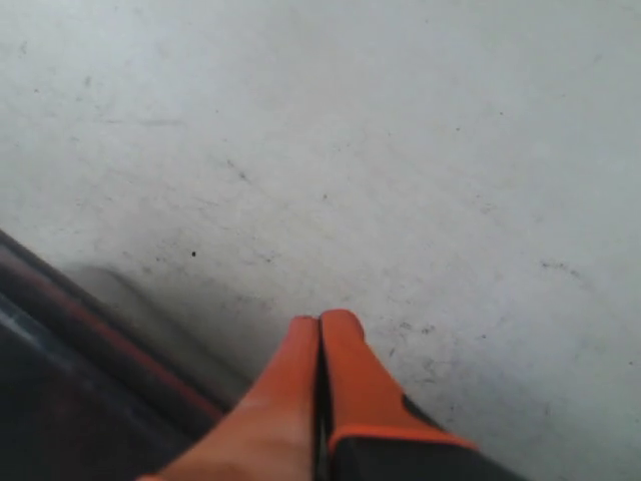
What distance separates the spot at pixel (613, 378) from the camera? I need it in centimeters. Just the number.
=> 17
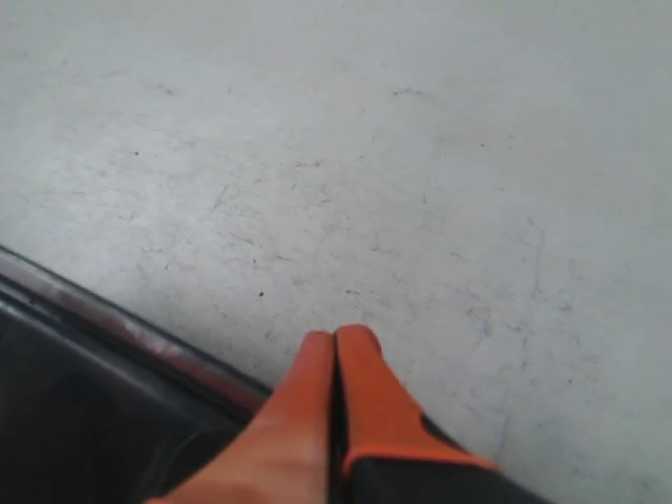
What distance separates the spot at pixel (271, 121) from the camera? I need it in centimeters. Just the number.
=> 24
